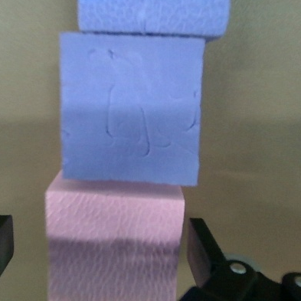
distance from fingertips to the pink block at 114,243? Measure in m. Return JSON. -> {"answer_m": 0.03}
